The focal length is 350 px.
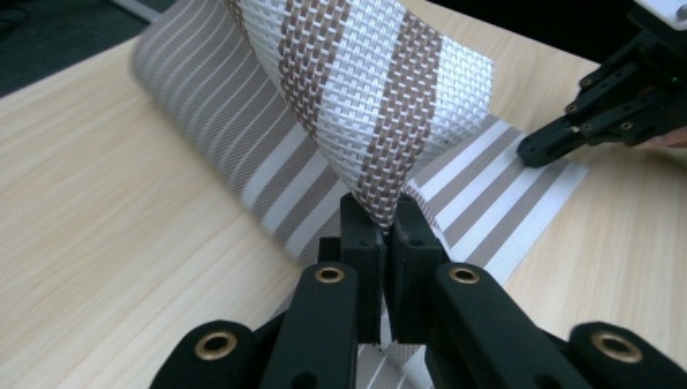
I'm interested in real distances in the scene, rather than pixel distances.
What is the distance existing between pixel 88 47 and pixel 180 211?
168.0 centimetres

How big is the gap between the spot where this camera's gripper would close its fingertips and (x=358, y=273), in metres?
0.034

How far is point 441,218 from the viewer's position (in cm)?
25.0

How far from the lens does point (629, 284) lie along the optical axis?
228mm

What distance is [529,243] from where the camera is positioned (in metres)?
0.241

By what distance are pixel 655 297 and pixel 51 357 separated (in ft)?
1.156

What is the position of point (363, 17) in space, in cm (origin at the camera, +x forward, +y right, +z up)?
(8.1, 0.5, 4.1)

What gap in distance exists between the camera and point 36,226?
0.733 feet

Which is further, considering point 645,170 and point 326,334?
point 645,170

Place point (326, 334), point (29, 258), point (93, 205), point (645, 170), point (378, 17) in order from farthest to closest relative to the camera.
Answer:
point (645, 170) > point (93, 205) > point (29, 258) > point (378, 17) > point (326, 334)

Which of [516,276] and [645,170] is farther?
[645,170]

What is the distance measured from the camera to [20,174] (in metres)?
0.247

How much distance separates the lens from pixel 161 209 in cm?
23.7

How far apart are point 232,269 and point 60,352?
3.63 inches

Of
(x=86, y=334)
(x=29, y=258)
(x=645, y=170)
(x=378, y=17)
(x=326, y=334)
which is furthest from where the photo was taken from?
(x=645, y=170)

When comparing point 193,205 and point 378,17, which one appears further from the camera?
point 193,205

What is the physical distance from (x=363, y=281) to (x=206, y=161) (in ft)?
0.716

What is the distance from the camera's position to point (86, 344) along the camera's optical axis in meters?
0.183

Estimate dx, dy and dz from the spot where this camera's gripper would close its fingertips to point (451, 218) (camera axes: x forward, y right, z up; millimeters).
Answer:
(137, 67, -9)

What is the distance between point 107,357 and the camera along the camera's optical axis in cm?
18.0

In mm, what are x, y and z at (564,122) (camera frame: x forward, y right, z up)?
(266, 168, 55)

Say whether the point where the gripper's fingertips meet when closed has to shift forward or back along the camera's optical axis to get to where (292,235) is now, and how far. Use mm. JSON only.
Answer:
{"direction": "forward", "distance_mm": 115}

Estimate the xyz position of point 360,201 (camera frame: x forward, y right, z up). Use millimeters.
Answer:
(95, 4, -2)

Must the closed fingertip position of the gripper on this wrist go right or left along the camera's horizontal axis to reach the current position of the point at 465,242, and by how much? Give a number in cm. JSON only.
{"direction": "right", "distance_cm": 7.3}

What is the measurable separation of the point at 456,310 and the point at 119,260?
21.8 cm

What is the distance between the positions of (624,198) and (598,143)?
0.060m

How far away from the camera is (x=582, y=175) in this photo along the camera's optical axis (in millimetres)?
286
